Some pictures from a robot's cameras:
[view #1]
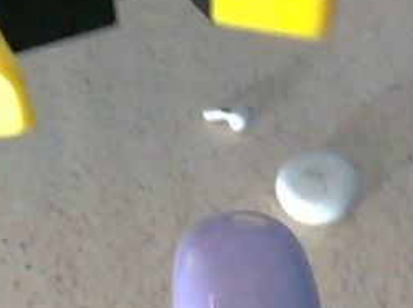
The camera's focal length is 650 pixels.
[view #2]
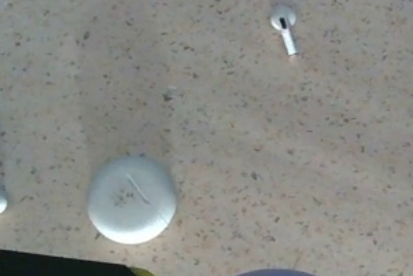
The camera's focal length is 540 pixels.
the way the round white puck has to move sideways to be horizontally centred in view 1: left.
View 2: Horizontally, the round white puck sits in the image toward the left.
